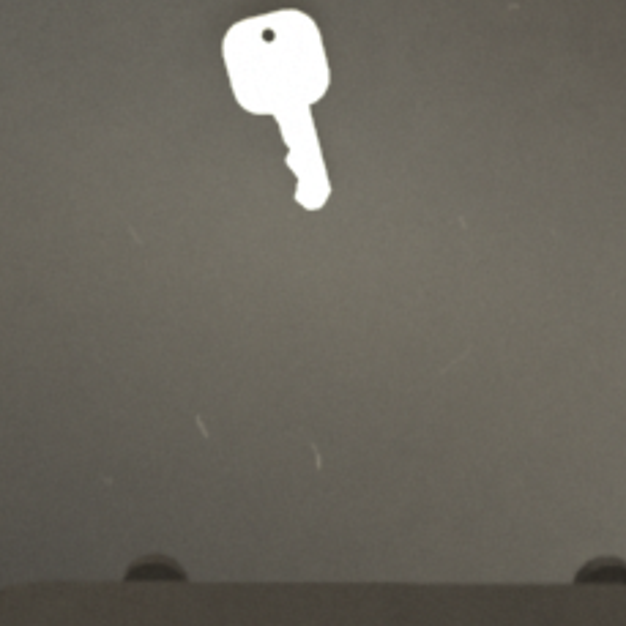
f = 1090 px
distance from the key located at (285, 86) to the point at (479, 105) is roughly 0.042 m
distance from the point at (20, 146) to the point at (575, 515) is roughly 0.158 m
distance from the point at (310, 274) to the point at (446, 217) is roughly 0.034 m
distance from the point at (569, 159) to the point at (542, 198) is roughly 0.010 m
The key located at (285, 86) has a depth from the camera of 0.233 m.
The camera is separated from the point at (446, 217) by 0.246 m.
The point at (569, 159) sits 0.238 m from the camera.
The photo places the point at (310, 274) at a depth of 0.255 m.
